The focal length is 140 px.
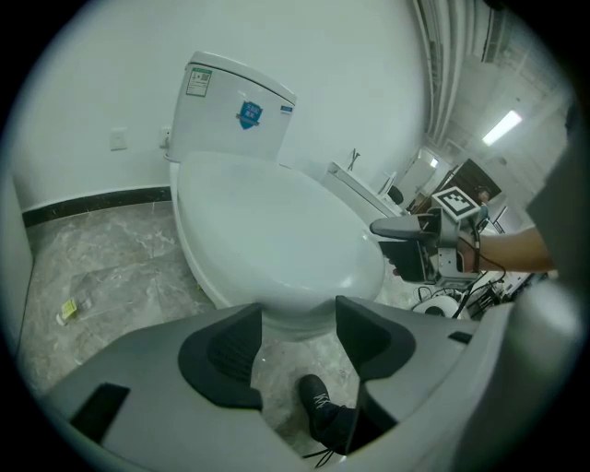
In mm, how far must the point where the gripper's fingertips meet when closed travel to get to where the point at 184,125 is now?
420

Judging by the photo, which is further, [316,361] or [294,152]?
[294,152]

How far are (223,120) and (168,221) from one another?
57.6 cm

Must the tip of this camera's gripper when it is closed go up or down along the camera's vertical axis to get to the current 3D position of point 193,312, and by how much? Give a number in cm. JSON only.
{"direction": "down", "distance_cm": 21.8}

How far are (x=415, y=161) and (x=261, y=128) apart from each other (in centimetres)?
556.8

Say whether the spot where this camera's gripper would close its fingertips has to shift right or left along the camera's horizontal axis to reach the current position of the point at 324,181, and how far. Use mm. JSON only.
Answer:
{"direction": "right", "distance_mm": 209}

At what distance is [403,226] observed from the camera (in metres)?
0.183

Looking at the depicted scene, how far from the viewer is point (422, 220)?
0.549ft

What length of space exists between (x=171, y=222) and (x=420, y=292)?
1777 millimetres

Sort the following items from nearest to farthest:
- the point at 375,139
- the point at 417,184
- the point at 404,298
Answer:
1. the point at 404,298
2. the point at 375,139
3. the point at 417,184

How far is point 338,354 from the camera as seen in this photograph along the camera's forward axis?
0.470 metres

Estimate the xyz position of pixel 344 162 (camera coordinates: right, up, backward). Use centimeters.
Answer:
(55.3, 81.9, -144.8)

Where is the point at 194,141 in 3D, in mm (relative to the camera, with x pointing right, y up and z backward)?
(-249, 229, -261)

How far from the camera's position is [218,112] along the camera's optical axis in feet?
0.812

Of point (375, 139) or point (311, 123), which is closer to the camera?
point (311, 123)

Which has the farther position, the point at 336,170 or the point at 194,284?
the point at 336,170

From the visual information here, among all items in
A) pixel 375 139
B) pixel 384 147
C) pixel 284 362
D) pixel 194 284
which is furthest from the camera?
pixel 384 147

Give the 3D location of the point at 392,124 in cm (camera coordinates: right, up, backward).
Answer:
(134.4, 152.9, -141.3)

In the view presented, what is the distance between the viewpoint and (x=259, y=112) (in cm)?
30.7

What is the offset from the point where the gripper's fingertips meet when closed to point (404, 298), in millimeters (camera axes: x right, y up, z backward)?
(971, -528, -900)

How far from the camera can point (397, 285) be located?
3.631 feet

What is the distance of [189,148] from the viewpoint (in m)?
0.264

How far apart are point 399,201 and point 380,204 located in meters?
1.937

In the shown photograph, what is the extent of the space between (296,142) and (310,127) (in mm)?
156

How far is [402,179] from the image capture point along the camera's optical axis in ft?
12.917

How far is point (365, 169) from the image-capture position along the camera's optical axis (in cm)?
185.9

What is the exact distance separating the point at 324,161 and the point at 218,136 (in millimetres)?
1165
